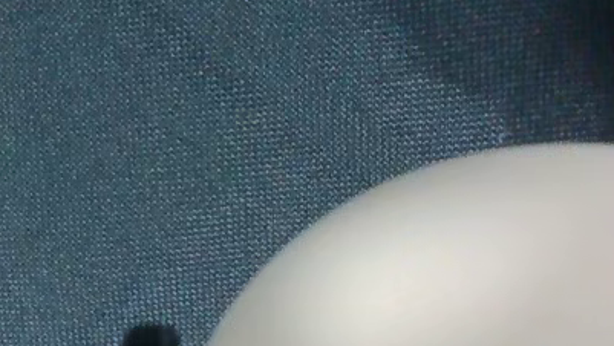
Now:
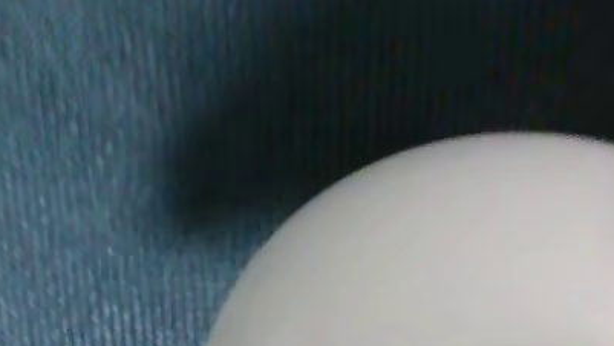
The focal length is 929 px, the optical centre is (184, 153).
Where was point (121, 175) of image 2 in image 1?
[238, 111]
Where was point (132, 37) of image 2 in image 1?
[249, 24]
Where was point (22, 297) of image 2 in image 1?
[170, 197]
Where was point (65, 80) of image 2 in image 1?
[207, 52]
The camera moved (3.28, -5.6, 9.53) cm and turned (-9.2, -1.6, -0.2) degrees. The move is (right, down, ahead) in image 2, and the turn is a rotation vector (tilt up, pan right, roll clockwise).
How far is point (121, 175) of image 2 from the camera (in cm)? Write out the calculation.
In image 1: (238, 111)
Lens distortion: small
Without the rotation = (238, 111) rotated by (9.2, 1.6, 0.2) degrees = (266, -41)
Disparity in y = -41 − 175 = -216 px
Pixels from centre = -41 − 153 = -194 px
Depth = (focal length × move down − pixels from centre × move ahead) / disparity = (929 × (-5.6) − (-194) × 9.53) / (-216) = (-5202.4 − (-1848.82)) / (-216) = -3353.58 / (-216) = 15.5 cm
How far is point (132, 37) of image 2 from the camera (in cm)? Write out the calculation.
In image 1: (249, 24)
Lens distortion: small
Without the rotation = (249, 24) rotated by (9.2, 1.6, 0.2) degrees = (279, -133)
Disparity in y = -133 − 37 = -170 px
Pixels from centre = -133 − 153 = -286 px
Depth = (focal length × move down − pixels from centre × move ahead) / disparity = (929 × (-5.6) − (-286) × 9.53) / (-170) = (-5202.4 − (-2725.58)) / (-170) = -2476.82 / (-170) = 14.6 cm
